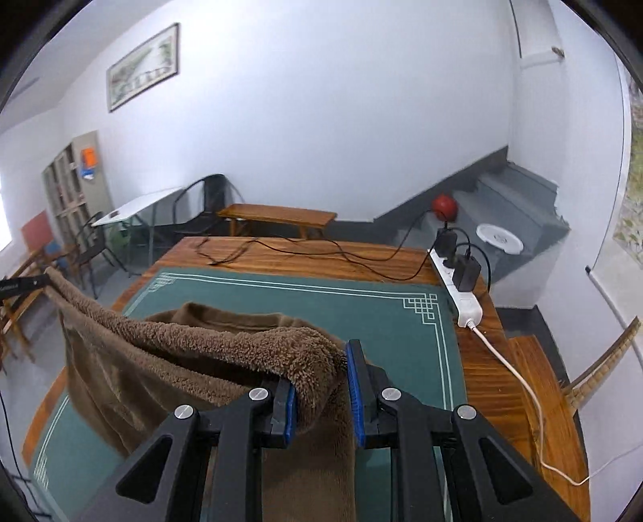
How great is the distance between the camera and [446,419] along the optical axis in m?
0.064

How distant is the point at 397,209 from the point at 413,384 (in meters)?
1.763

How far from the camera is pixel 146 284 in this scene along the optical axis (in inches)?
22.72

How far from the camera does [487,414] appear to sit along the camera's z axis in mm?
275

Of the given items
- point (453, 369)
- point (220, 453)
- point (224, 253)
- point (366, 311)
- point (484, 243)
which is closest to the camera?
point (220, 453)

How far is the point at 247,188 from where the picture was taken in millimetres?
1946

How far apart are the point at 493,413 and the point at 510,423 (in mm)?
37

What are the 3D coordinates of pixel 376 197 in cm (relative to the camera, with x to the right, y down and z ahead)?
(39.4, -68.5, 184.0)

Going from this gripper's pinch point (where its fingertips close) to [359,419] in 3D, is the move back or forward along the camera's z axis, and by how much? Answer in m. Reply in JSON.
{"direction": "back", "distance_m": 0.062}

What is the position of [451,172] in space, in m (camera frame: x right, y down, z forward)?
(0.960, -0.864, 1.598)

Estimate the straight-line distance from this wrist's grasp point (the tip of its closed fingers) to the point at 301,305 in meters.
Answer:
0.365

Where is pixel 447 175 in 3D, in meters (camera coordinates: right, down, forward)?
(0.933, -0.842, 1.624)

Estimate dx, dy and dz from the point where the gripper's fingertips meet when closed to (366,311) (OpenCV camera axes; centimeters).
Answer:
(7.5, 1.6, 34.2)

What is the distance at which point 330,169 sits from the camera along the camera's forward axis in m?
1.763

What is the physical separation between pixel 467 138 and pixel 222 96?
1.957 m

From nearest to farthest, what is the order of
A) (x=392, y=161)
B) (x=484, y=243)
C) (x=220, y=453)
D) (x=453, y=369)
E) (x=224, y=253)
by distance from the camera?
(x=220, y=453) → (x=453, y=369) → (x=224, y=253) → (x=484, y=243) → (x=392, y=161)

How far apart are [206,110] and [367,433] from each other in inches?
92.77

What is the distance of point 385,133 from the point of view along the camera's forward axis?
1.527m

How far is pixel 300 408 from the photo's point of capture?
0.084 meters

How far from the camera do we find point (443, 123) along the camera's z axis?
1.385 metres

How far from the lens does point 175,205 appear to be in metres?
1.856

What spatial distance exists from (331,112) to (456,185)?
3.642ft

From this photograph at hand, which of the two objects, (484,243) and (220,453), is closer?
(220,453)

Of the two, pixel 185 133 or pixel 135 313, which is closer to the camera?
pixel 135 313

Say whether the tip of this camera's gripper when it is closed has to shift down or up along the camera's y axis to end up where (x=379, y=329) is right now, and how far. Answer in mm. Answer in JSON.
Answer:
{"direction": "down", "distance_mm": 45}

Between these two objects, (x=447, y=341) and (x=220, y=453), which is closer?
(x=220, y=453)

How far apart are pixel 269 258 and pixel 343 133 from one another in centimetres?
143.1
